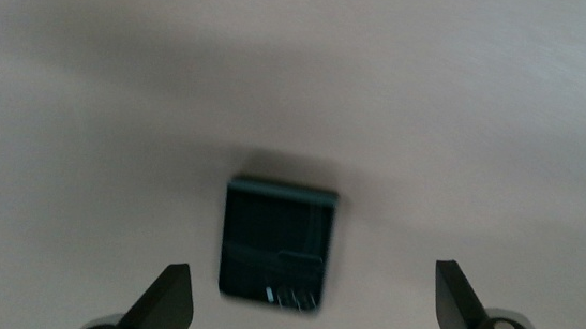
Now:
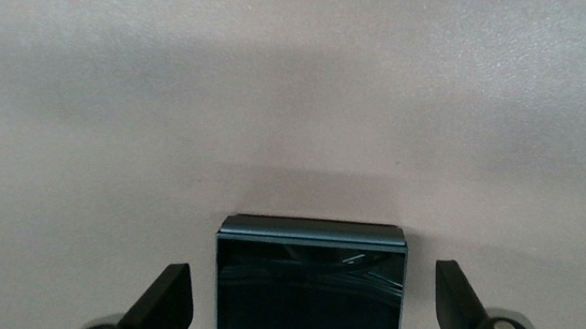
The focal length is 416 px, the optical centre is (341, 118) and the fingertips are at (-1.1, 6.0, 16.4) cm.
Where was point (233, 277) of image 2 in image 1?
[236, 213]
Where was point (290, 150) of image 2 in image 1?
[291, 132]
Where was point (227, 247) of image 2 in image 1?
[235, 194]
